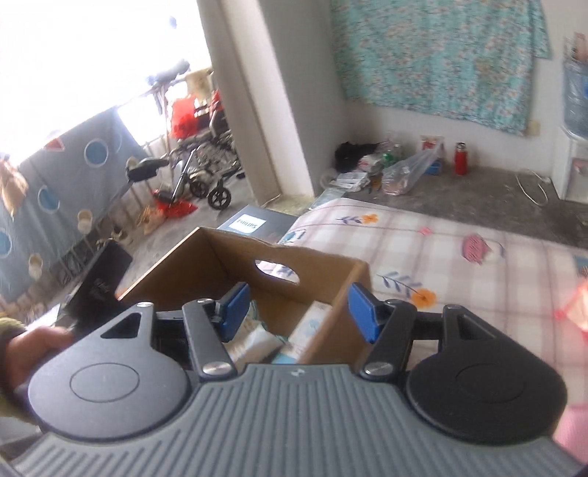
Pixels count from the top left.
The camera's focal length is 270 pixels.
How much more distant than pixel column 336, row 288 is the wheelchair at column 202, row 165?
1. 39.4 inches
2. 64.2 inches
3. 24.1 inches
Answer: 2
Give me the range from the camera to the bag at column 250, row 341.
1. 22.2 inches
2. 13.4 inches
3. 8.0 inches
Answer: 2
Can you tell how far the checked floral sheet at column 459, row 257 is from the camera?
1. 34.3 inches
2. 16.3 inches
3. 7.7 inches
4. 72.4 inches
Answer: 2
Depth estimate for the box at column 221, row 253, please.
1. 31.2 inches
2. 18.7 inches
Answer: 2
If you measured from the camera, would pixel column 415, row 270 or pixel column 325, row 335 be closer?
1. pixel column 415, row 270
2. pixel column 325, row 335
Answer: 2
